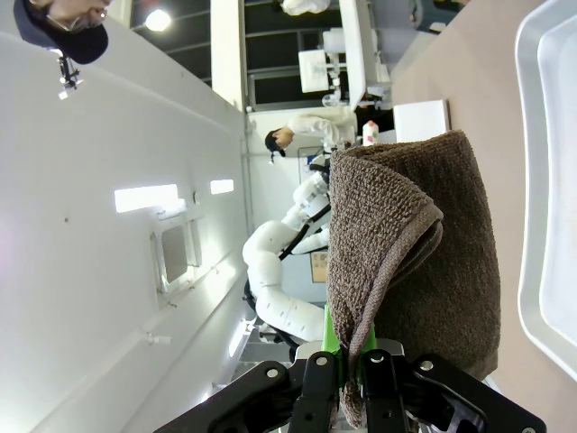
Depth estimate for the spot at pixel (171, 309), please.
3.0 m

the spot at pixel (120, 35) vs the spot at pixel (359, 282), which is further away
the spot at pixel (120, 35)

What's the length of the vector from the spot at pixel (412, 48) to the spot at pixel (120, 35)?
2.6 m

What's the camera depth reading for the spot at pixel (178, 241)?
3.2 m

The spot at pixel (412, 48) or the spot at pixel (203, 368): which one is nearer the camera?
the spot at pixel (412, 48)

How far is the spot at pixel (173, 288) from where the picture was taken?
3.1 m

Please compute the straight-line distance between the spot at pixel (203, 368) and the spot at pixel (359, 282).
3.8 m

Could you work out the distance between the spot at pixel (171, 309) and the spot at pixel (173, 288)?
0.2 m

